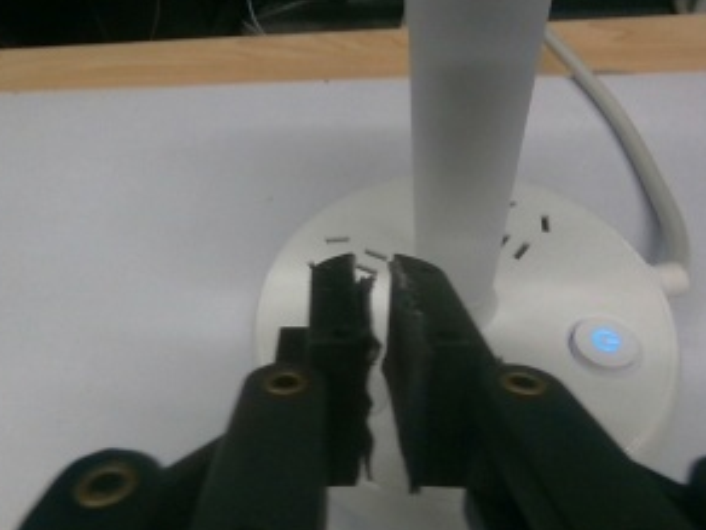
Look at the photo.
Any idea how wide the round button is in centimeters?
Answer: 1.6 centimetres
